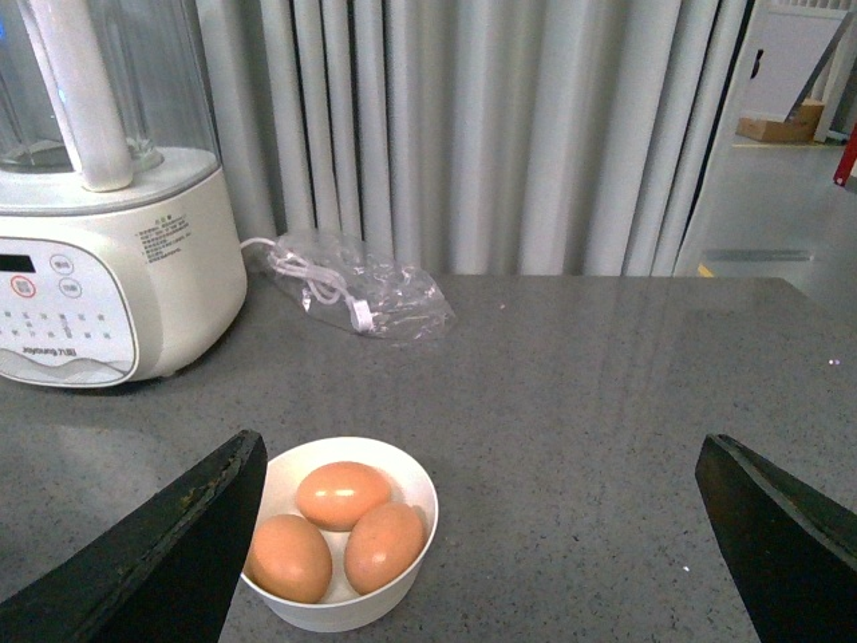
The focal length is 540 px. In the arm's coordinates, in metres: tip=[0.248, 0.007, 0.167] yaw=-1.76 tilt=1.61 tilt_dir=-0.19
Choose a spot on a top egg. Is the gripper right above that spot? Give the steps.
Top egg: pixel (340, 489)
Going straight down, the gripper lands: below the image
Offset right in the image ≈ -0.067 m
Offset up in the image ≈ 0.161 m
Image right, in the arm's axes = (cos(yaw), sin(yaw)) = (cos(-1.76), sin(-1.76)) = (-0.188, -0.982)
Image up, in the arm's axes = (-sin(yaw), cos(yaw)) = (0.982, -0.188)
Move = offset right * image right + offset up * image up = -0.067 * (-0.188, -0.982) + 0.161 * (0.982, -0.188) = (0.171, 0.036) m
New position = tip + move = (0.248, 0.007) + (0.171, 0.036) = (0.419, 0.043) m
Distance to move = sqrt(0.171^2 + 0.036^2) = 0.175 m
Lined up (within 0.02 m)? 0.175 >= 0.02, so no
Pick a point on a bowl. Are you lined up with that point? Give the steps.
Bowl: pixel (343, 610)
Going straight down, the gripper lands: below the image
Offset right in the image ≈ -0.055 m
Offset up in the image ≈ 0.086 m
Image right, in the arm's axes = (cos(yaw), sin(yaw)) = (cos(-1.76), sin(-1.76)) = (-0.188, -0.982)
Image up, in the arm's axes = (-sin(yaw), cos(yaw)) = (0.982, -0.188)
Move = offset right * image right + offset up * image up = -0.055 * (-0.188, -0.982) + 0.086 * (0.982, -0.188) = (0.095, 0.038) m
New position = tip + move = (0.248, 0.007) + (0.095, 0.038) = (0.343, 0.045) m
Distance to move = sqrt(0.095^2 + 0.038^2) = 0.102 m
Lined up (within 0.02 m)? 0.102 >= 0.02, so no
